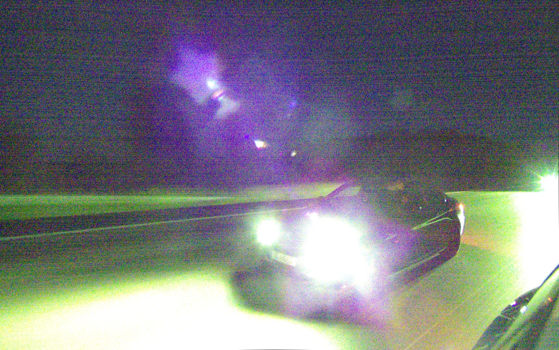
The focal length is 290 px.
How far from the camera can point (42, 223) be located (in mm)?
8370

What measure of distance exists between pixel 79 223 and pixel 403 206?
28.3ft

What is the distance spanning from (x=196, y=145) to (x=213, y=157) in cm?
869

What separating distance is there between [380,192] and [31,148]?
24.6m

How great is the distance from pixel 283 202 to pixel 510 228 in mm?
8961

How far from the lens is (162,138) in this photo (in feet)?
87.3

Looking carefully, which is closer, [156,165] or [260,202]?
[260,202]

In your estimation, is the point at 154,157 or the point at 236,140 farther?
the point at 236,140

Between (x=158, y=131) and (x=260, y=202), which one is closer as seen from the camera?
(x=260, y=202)

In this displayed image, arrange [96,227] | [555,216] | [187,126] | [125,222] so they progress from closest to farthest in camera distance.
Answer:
[96,227] < [125,222] < [555,216] < [187,126]

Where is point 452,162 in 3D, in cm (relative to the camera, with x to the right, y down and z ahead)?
(4019, -210, 6585)

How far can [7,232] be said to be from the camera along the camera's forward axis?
22.9 ft

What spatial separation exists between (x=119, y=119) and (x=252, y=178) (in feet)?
45.0

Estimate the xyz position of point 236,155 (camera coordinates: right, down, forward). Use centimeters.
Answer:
(-510, -208, 3761)

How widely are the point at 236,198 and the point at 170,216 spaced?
5.23m

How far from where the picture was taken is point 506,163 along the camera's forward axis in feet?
260

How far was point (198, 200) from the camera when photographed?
1354 cm

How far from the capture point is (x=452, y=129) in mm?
77288

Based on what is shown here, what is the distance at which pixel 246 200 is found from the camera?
1500 centimetres

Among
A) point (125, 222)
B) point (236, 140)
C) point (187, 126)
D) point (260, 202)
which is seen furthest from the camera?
point (236, 140)

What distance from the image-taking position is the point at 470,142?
69.2m

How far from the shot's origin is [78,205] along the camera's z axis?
34.3 feet

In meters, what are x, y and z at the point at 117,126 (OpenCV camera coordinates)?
(-14.31, -3.93, 26.12)
